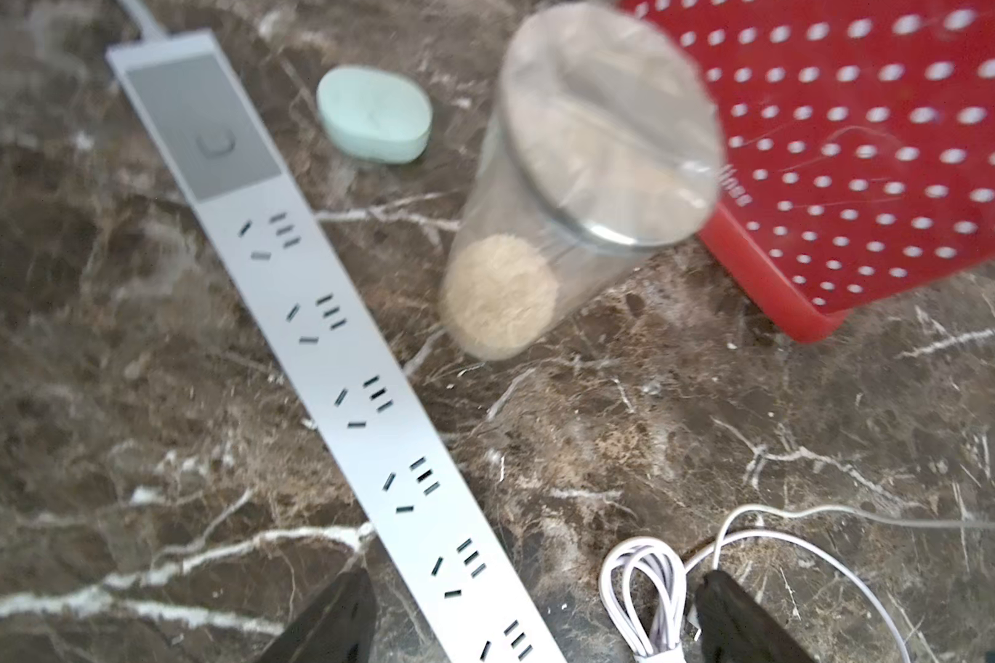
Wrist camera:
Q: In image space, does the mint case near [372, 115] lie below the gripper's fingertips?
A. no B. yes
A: A. no
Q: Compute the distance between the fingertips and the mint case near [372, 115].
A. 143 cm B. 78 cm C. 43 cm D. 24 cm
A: D. 24 cm
